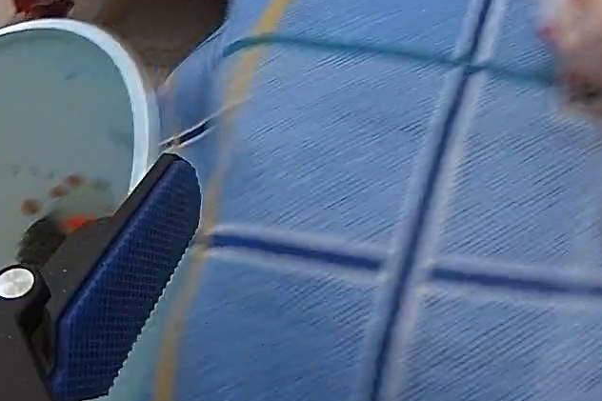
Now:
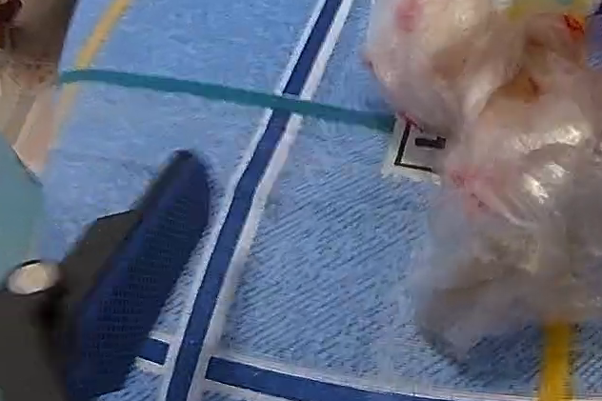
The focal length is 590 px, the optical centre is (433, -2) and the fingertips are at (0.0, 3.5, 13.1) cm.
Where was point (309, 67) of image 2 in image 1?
[477, 37]
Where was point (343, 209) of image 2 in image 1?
[526, 144]
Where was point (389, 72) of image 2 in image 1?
[571, 34]
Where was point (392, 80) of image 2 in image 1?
[574, 40]
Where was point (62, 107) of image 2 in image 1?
[241, 68]
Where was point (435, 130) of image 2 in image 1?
[598, 82]
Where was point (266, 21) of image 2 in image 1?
[434, 0]
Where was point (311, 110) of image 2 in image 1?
[487, 68]
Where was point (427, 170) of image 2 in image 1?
[592, 112]
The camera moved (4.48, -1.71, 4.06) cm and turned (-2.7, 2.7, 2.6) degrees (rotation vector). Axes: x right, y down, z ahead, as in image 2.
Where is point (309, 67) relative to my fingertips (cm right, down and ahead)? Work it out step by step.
Same point in image 1: (477, 37)
Lens distortion: small
With the camera's turn undone = (477, 37) rotated by (2.7, -2.7, -2.6) degrees = (450, 8)
Parallax in x = 450 − 309 = 141 px
Pixels from centre = 450 − 433 = 17 px
Depth = (focal length × move right − pixels from centre × move ahead) / parallax = (590 × 4.48 − 17 × 4.06) / 141 = (2643.2 − 69.02) / 141 = 2574.18 / 141 = 18.3 cm
Right of the camera = (x − centre x) × depth / focal length = (309 − 433) × 18.3 / 590 = -3.8 cm
Down from the camera = (y − centre y) × depth / focal length = (67 − (-2)) × 18.3 / 590 = 2.1 cm
From the fingertips = (right, down, depth) − fingertips = (-3.8, 2.1, 18.3) − (0.0, 3.5, 13.1) = (-3.8, -1.4, 5.2) cm
Between the fingers? no
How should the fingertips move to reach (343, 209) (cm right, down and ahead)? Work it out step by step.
Same point in image 1: (526, 144)
Lens distortion: large, but it mostly cancels out here
With the camera's turn undone = (526, 144) rotated by (2.7, -2.7, -2.6) degrees = (503, 110)
Parallax in x = 503 − 343 = 160 px
Pixels from centre = 503 − 433 = 70 px
Depth = (focal length × move right − pixels from centre × move ahead) / parallax = (590 × 4.48 − 70 × 4.06) / 160 = (2643.2 − 284.2) / 160 = 2359 / 160 = 14.7 cm
Right of the camera ≈ -2.4 cm
Down from the camera ≈ 5.6 cm
From the fingertips = (right, down, depth) − fingertips = (-2.4, 5.6, 14.7) − (0.0, 3.5, 13.1) = (-2.4, 2.1, 1.6) cm
Between the fingers? no
